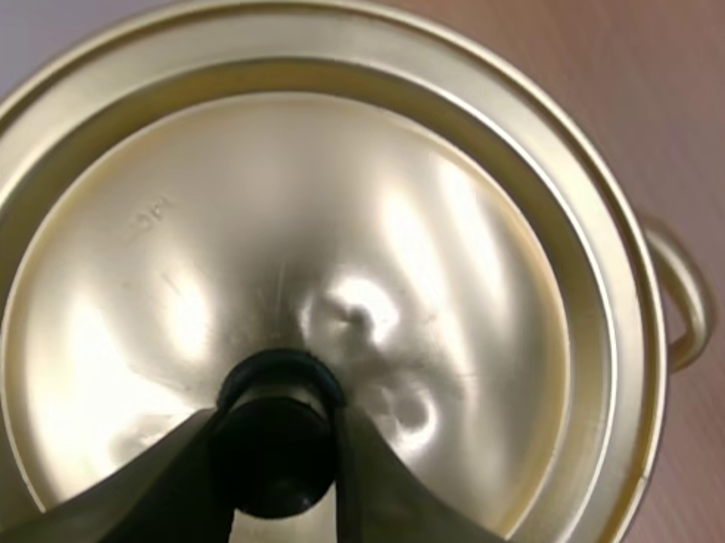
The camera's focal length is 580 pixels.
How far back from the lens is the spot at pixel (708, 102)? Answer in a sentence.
The camera depth at the spot at pixel (708, 102) is 248 mm.

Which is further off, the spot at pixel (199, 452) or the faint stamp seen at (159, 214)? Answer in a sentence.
Out of the spot at pixel (199, 452) and the faint stamp seen at (159, 214), the one further from the camera is the faint stamp seen at (159, 214).

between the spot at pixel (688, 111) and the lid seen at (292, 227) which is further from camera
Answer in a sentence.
Of the spot at pixel (688, 111) and the lid seen at (292, 227), the one farther from the camera is the spot at pixel (688, 111).

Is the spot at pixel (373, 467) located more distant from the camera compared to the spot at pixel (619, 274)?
no

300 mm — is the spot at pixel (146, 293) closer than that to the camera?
yes

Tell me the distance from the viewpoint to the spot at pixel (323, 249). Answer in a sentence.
Along the camera's viewing axis, the spot at pixel (323, 249) is 146 mm out.

